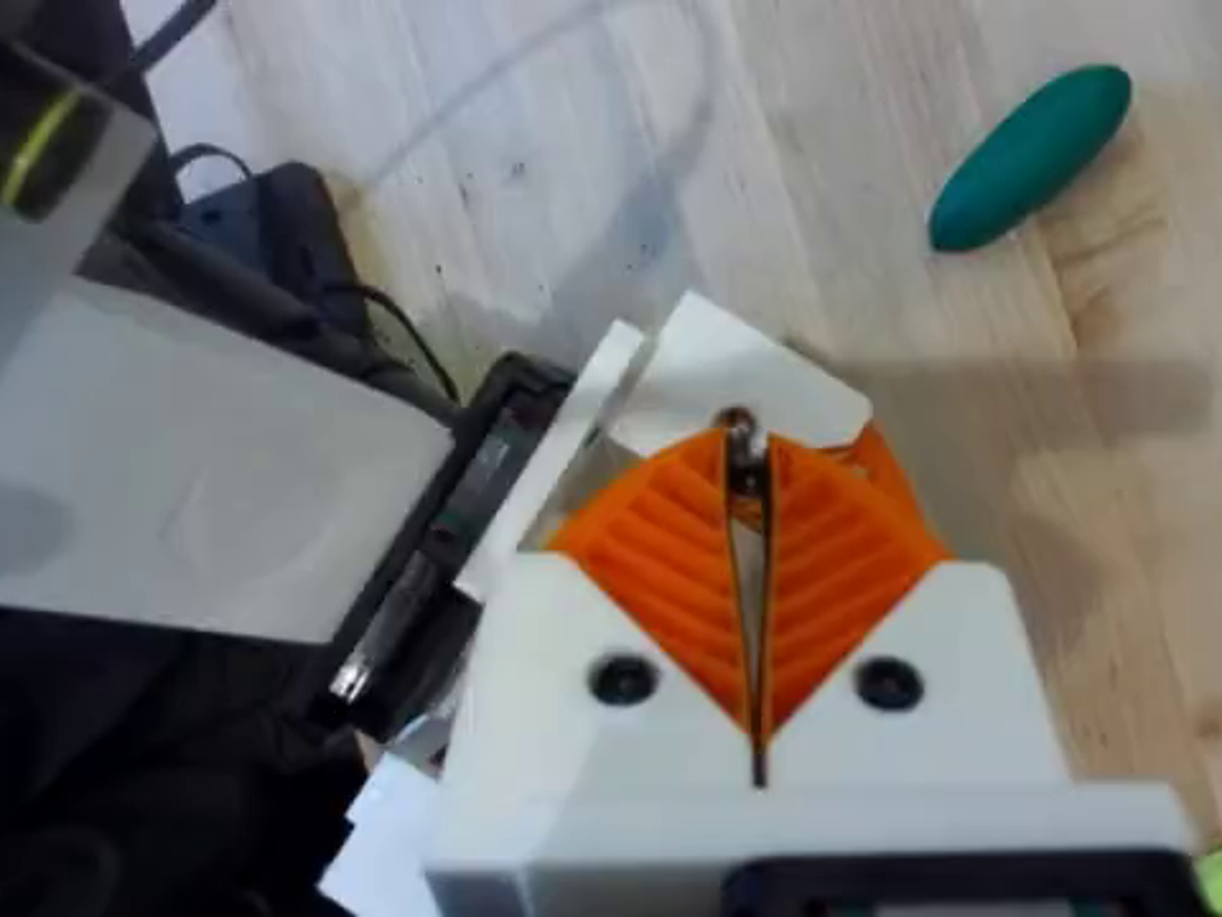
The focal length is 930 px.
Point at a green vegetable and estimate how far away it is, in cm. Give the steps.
Position in the image: (1039, 149)
Edges: (997, 127), (1060, 191)
Span in pixels = √((1060 − 997)² + (191 − 127)²) = 90 px
Real span ≈ 3.4 cm
Depth = focal length × real span ÷ span in pixels = 930 × 3.4 ÷ 90 = 35.1 cm
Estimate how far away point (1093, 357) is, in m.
0.377
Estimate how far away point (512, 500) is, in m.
0.212
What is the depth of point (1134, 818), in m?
0.095
